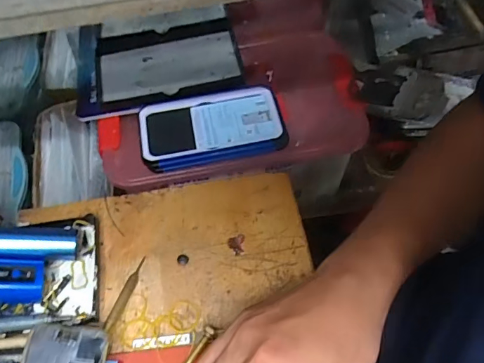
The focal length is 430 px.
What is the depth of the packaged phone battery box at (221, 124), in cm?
50.0
